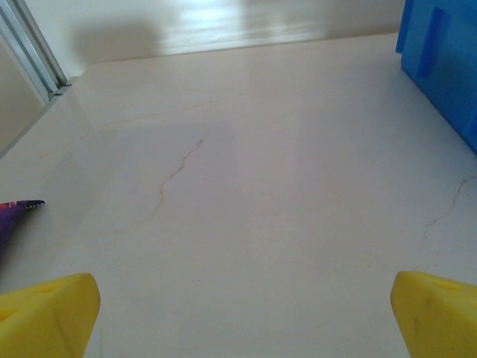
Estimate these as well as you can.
Measured only along the gripper's pointing direction, how far away from the fingertips is the packet at (19, 207) (cm)?
roughly 10.8 centimetres
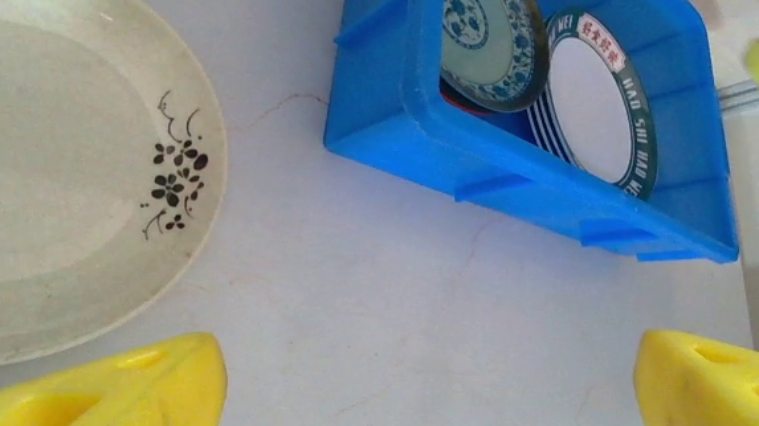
Measured only along the gripper's pointing direction, how far away from the fingertips is the cream plate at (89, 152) (cm)?
roughly 11.8 centimetres
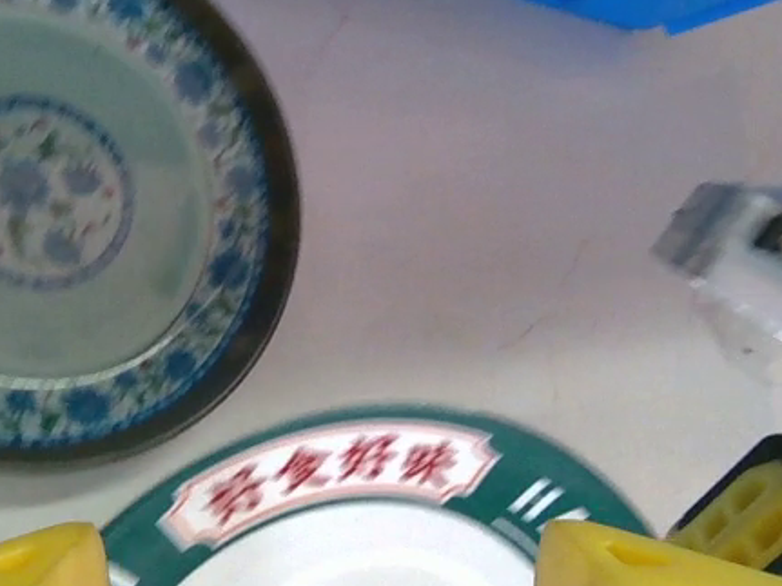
Measured only along the gripper's pointing direction, how far away from the fingertips is the blue-flowered plate at (19, 185) (cm)?
roughly 11.8 centimetres
